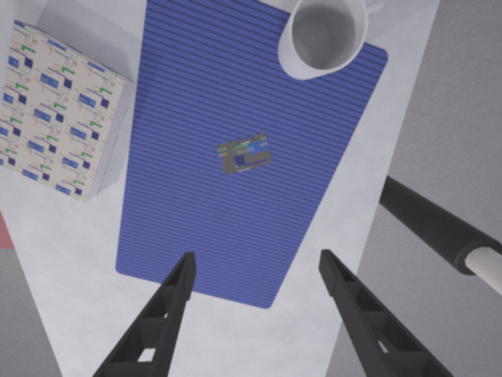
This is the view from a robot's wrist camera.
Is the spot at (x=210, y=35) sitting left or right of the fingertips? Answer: Left
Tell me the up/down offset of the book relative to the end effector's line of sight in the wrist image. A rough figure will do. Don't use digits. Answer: Up by seven centimetres
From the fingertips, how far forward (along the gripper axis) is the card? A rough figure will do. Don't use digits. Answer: Twenty-seven centimetres
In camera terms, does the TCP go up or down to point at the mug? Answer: Up
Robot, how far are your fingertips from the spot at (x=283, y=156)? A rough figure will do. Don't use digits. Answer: Twenty-seven centimetres
